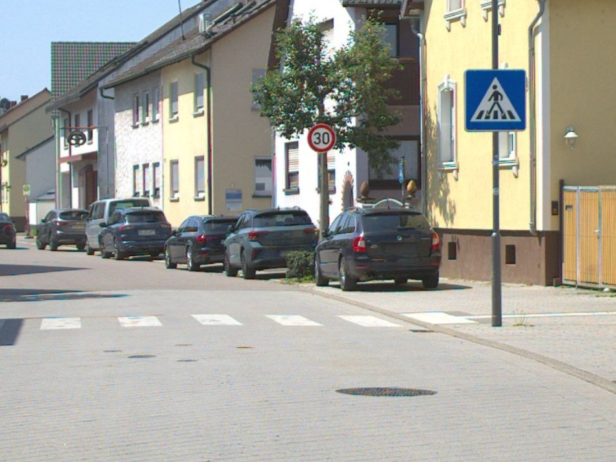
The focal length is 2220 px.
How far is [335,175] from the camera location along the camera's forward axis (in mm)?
57004

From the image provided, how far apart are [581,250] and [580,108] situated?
248cm

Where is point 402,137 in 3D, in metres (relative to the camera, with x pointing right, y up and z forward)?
(2.31, 2.27, 54.40)

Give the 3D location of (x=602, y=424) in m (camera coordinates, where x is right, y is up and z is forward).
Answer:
(1.99, -1.30, 15.04)

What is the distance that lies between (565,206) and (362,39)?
51.6 ft

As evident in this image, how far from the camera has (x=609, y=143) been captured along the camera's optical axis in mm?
39110

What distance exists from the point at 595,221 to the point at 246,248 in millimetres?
15033

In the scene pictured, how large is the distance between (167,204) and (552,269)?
31812mm

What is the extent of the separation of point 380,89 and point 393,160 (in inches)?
70.5

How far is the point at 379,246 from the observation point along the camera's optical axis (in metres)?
39.2

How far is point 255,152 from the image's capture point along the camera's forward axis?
7074cm

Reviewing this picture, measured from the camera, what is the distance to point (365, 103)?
4711 centimetres

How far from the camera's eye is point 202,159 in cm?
7619

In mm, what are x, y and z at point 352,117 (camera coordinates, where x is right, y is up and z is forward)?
(917, 2322, 45853)

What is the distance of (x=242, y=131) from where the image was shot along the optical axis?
232 feet

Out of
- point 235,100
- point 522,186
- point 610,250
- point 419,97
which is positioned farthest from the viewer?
point 235,100

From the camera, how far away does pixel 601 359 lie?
20.7 m

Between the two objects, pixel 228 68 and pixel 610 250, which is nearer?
pixel 610 250

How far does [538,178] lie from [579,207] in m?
1.46

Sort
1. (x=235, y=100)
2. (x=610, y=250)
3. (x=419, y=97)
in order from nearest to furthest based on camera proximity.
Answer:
1. (x=610, y=250)
2. (x=419, y=97)
3. (x=235, y=100)

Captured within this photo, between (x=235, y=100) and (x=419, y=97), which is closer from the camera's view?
(x=419, y=97)

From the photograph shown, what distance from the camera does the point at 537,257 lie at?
40.8 m
